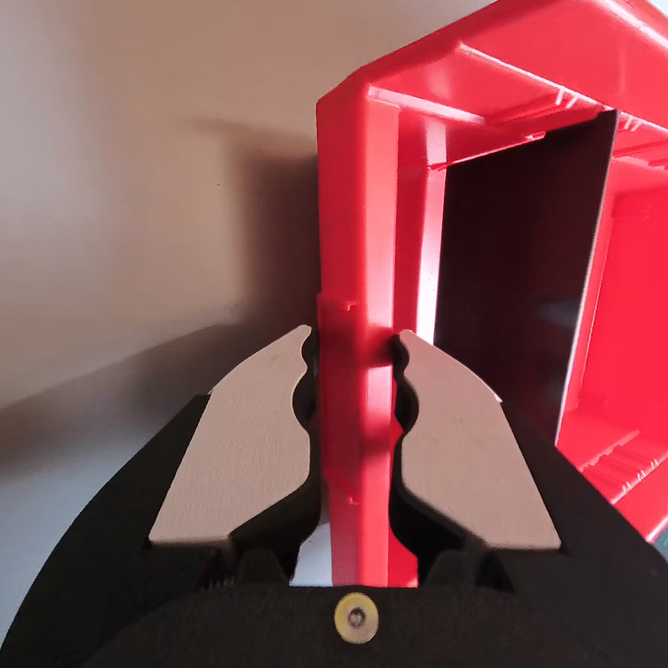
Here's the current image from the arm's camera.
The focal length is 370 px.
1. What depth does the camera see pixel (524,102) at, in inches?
It's 4.6 inches away.
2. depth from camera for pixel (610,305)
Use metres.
The camera is 0.297 metres from pixel (610,305).
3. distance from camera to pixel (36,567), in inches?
Somewhere near 5.3 inches.
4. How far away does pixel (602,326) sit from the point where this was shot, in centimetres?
Pixel (602,326) sits about 30.3 centimetres away.
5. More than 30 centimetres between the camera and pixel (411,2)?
no
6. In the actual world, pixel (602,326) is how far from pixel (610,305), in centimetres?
Approximately 1.9 centimetres.
